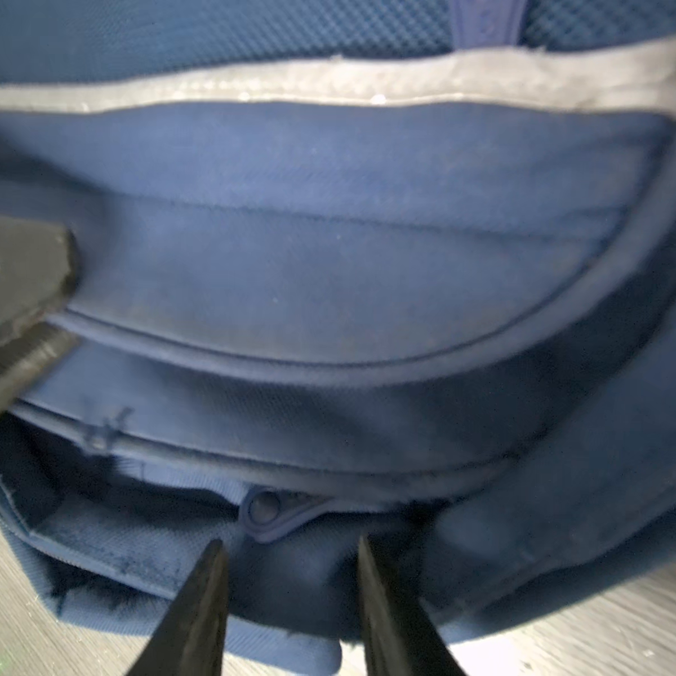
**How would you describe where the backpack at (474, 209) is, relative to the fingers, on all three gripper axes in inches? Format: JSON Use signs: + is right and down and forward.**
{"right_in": 1.0, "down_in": -3.1, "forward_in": -0.1}

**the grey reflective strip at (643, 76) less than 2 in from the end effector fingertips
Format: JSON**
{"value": false}

